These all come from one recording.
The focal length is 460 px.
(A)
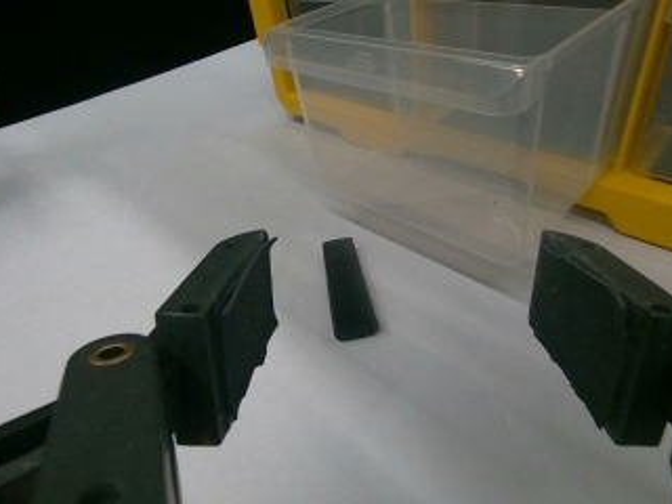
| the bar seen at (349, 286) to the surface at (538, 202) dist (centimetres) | 8.5 |
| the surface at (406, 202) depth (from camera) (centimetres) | 19.7 |
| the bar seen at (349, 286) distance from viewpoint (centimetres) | 20.1 |
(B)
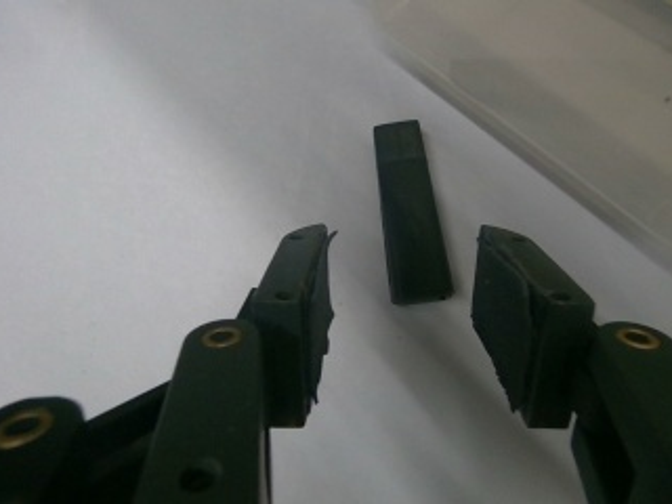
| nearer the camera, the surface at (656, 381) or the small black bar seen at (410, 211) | surface at (656, 381) |
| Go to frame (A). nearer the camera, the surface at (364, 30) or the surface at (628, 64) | surface at (628, 64) |
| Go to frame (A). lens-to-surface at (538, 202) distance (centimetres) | 16.3 |
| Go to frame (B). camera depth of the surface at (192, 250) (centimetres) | 15.6 |
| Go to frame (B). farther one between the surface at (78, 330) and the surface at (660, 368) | surface at (78, 330) |
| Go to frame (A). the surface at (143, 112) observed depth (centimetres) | 43.6 |
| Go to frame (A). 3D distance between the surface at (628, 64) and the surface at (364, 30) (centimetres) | 11.9 |
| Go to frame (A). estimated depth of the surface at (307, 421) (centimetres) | 16.2 |
